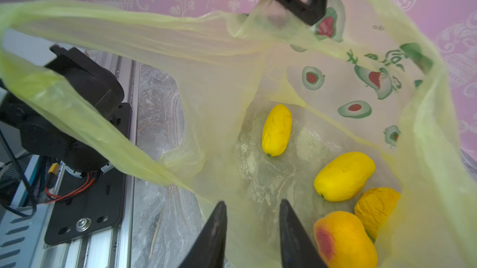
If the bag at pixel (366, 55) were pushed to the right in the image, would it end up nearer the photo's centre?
no
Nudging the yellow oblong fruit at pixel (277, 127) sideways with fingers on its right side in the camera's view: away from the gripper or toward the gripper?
toward the gripper
